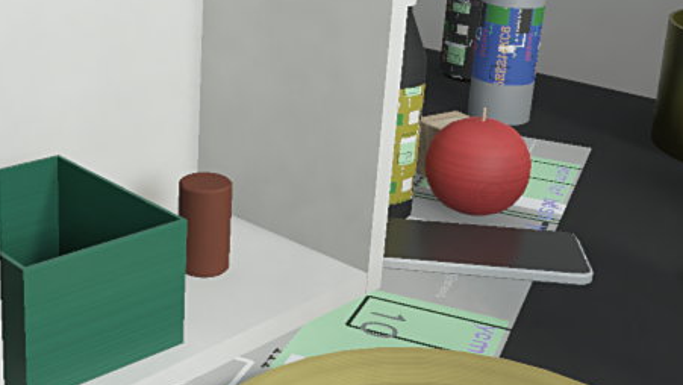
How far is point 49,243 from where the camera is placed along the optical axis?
0.663 meters

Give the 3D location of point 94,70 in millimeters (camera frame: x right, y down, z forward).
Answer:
(-159, -79, 681)

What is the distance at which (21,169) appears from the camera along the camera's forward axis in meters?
0.630

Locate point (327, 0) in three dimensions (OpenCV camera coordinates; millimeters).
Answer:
(-8, -119, 669)

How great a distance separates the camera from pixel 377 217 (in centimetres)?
69.4

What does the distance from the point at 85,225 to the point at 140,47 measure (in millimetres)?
135

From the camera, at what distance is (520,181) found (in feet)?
2.689

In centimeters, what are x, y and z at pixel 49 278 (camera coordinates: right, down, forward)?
(-14.2, 4.2, 51.6)

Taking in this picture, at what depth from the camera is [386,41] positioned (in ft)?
2.128

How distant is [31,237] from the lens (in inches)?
25.61

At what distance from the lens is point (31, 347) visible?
52.1 centimetres

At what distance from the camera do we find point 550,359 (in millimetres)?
653

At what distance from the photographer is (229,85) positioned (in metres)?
0.743
